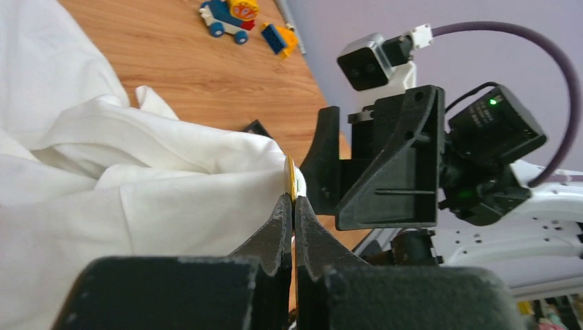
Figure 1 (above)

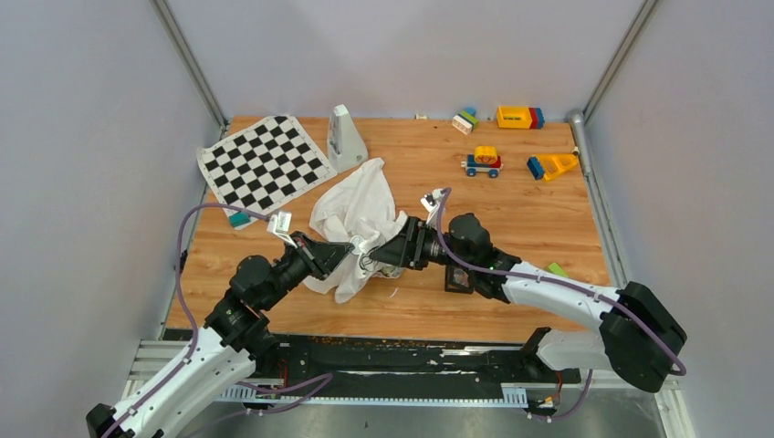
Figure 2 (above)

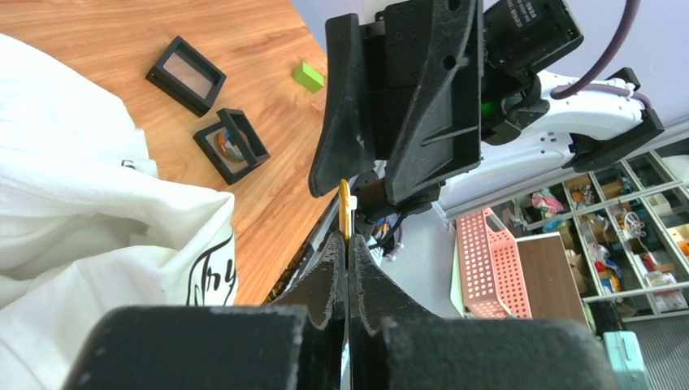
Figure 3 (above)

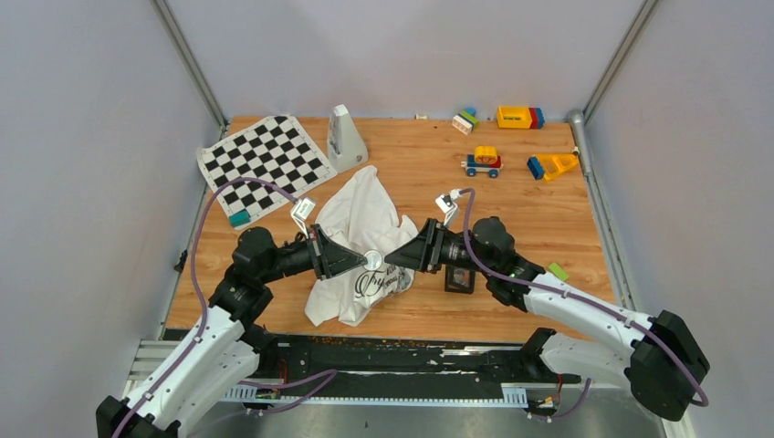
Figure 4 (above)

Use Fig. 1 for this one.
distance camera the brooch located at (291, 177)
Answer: around 5.9 inches
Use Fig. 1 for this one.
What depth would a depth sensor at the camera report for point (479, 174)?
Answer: around 11.7 inches
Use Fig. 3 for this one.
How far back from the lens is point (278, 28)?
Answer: around 24.2 inches
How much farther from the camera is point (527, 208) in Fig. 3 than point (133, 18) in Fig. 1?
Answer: 190.1 inches
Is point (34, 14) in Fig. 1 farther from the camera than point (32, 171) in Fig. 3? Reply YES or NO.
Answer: YES
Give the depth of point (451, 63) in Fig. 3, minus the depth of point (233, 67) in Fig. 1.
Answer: -14.7 inches
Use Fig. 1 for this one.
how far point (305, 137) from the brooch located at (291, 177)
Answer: around 19.8 inches
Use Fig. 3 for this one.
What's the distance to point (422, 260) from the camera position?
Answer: around 28.3 inches
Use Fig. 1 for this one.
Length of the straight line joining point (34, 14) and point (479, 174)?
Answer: around 19.5 inches
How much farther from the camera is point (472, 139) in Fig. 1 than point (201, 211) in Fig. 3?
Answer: 2.5 inches
